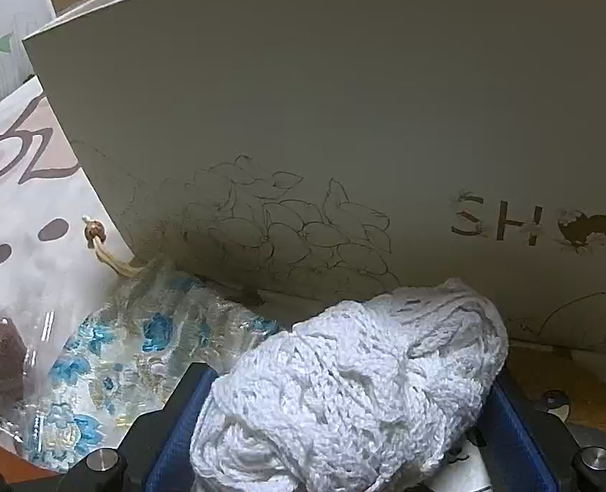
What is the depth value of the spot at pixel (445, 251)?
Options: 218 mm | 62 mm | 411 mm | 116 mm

116 mm

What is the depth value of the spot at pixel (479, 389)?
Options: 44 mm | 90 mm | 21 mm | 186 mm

90 mm

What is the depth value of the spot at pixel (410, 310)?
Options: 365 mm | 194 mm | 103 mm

103 mm

